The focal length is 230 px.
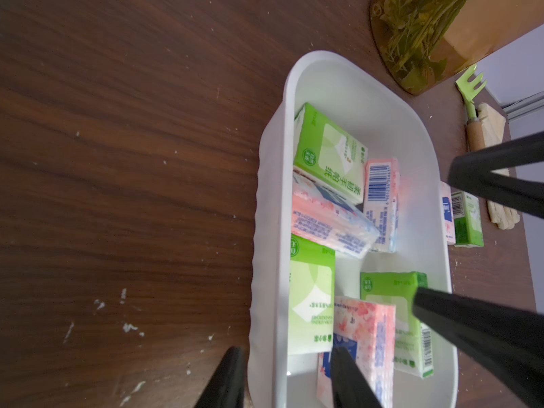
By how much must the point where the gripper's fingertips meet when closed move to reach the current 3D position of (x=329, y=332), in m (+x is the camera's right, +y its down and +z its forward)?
(0.031, 0.027, 0.061)

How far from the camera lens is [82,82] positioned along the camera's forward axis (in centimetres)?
14.6

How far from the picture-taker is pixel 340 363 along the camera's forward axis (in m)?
0.076

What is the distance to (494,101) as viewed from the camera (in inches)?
22.26

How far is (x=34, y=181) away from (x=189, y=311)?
100 mm

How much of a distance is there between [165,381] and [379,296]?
0.169m

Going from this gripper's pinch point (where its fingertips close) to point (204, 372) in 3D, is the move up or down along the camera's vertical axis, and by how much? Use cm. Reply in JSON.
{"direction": "down", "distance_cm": 4.1}

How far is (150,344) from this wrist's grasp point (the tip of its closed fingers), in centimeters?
8.9

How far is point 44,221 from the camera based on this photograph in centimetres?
12.5

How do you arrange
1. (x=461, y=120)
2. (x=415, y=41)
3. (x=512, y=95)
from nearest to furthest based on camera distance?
(x=415, y=41)
(x=461, y=120)
(x=512, y=95)

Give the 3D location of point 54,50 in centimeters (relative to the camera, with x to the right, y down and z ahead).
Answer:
(-11.6, -7.7, 14.3)

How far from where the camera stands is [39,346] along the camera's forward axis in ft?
0.371

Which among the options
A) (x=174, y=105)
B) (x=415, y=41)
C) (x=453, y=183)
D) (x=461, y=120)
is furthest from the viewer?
(x=461, y=120)

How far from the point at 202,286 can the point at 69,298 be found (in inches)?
2.49

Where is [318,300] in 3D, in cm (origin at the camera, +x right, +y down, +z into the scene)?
(3.3, 6.3, 15.2)

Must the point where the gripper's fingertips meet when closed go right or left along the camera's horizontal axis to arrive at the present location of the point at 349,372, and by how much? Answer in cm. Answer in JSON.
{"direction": "right", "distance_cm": 1.7}

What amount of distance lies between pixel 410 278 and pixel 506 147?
0.114 m

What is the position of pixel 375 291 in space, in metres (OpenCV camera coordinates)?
(0.095, 0.075, 0.195)

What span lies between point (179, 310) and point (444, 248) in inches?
8.32

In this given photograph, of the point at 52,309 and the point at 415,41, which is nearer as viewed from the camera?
the point at 52,309

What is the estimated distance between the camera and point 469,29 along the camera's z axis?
25.1 centimetres

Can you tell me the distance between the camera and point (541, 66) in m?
0.494

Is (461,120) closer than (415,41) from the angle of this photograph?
No

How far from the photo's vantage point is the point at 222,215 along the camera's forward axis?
0.546ft

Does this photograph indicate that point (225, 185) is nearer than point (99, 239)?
No

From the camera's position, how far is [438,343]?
6.55 inches

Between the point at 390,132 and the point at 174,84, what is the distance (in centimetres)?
18.7
